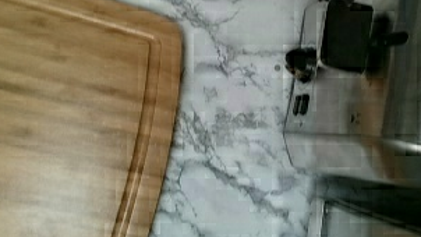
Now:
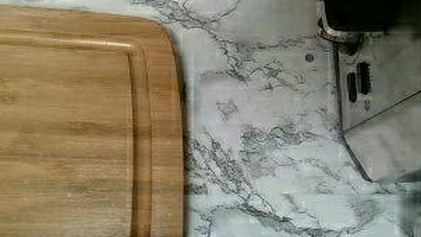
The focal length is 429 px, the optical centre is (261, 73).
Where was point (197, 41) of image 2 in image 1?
[199, 38]
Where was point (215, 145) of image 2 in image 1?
[196, 118]
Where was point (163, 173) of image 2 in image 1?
[158, 132]
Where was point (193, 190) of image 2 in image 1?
[175, 145]
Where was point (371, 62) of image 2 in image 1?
[312, 95]
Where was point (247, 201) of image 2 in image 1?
[209, 160]
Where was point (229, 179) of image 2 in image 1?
[201, 143]
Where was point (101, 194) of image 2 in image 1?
[114, 138]
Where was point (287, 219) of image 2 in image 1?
[234, 177]
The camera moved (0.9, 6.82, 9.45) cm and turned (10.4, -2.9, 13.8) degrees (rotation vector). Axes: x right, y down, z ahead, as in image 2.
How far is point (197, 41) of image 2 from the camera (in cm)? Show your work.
Match in image 1: (199, 38)
Lens distortion: small
Corrected for the turn = (199, 38) rotated by (-10.4, 2.9, -13.8) degrees = (223, 129)
Parallax in y = 129 - 41 = 88 px
Pixels from centre = 129 - 73 = 56 px
Depth = (focal length * move down - pixels from centre * move ahead) / parallax = (429 * 6.82 - 56 * 9.45) / 88 = (2925.78 - 529.2) / 88 = 2396.58 / 88 = 27.2 cm
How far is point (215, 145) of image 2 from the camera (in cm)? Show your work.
Match in image 1: (196, 118)
Lens distortion: small
Corrected for the turn = (196, 118) rotated by (-10.4, 2.9, -13.8) degrees = (238, 210)
Parallax in y = 210 - 145 = 65 px
Pixels from centre = 210 - 73 = 137 px
Depth = (focal length * move down - pixels from centre * move ahead) / parallax = (429 * 6.82 - 137 * 9.45) / 65 = (2925.78 - 1294.65) / 65 = 1631.13 / 65 = 25.1 cm
